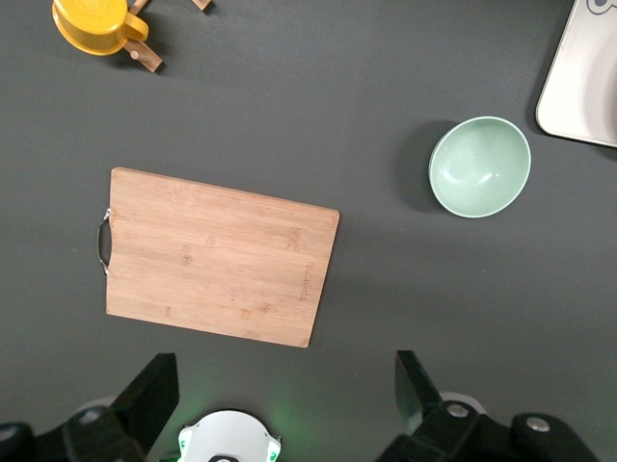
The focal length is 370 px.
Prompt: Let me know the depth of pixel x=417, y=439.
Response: approx. 8.7 centimeters

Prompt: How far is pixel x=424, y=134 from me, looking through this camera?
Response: approx. 52.8 centimeters

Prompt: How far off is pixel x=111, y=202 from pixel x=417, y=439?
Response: approx. 55.5 centimeters

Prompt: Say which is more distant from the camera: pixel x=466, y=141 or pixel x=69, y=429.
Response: pixel x=466, y=141

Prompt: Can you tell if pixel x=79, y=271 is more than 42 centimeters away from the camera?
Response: yes

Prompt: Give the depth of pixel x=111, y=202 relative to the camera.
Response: approx. 53.6 centimeters

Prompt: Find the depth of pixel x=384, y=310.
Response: approx. 61.4 centimeters

